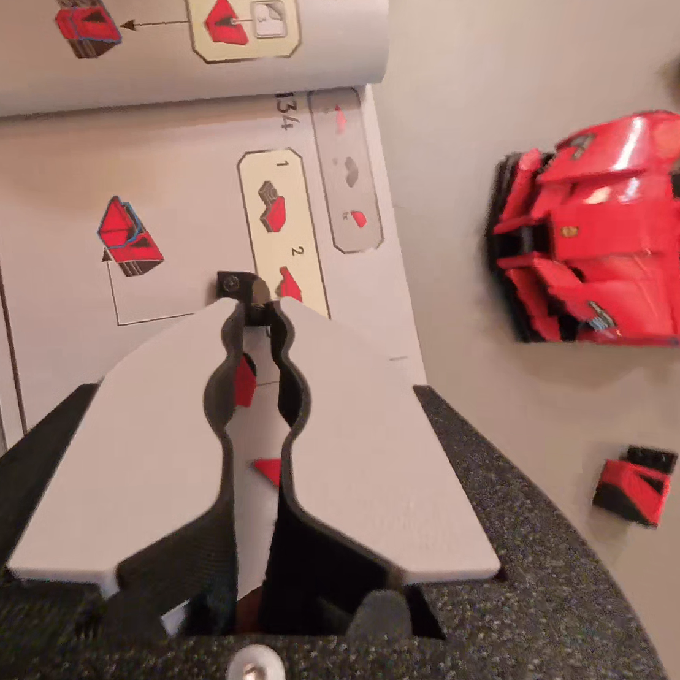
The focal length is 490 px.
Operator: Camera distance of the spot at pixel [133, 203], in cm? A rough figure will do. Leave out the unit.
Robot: 14
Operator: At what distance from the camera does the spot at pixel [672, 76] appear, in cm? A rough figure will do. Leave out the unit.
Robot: 20
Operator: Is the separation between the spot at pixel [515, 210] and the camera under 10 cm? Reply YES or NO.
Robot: NO
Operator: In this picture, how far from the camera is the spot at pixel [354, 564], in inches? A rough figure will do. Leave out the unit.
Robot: 3
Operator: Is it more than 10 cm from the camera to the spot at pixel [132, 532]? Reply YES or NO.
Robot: NO
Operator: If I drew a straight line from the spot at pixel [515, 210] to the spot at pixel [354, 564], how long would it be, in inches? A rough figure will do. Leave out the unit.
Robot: 5
